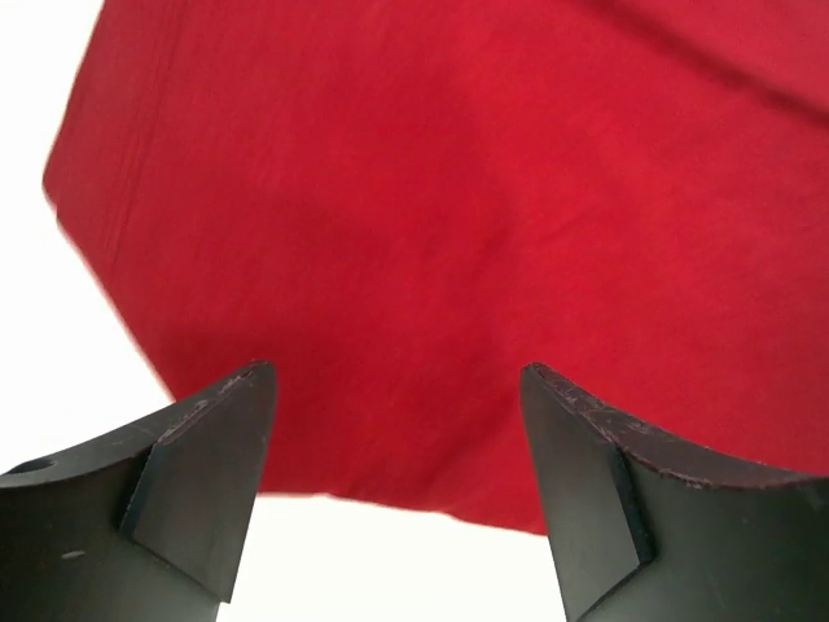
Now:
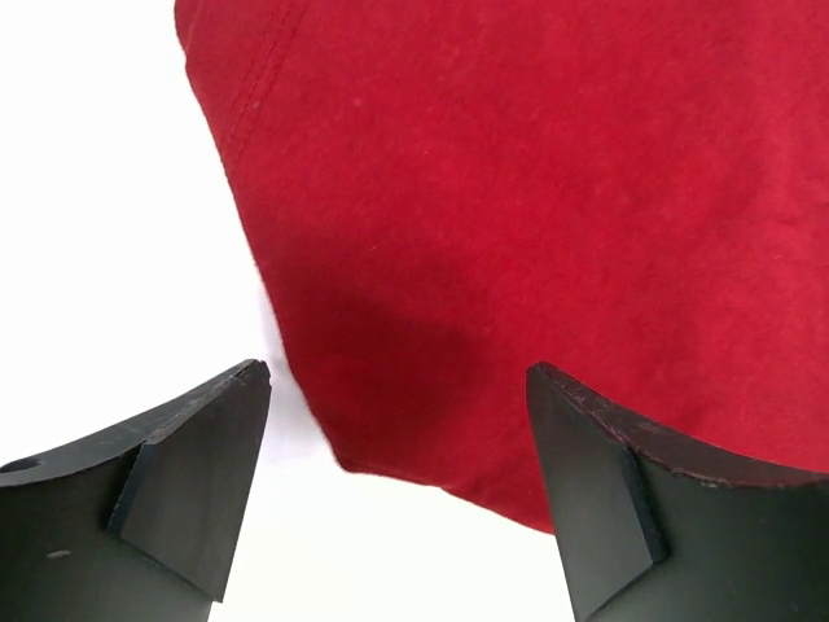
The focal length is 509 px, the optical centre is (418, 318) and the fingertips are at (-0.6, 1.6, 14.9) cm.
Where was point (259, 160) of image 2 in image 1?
[133, 268]
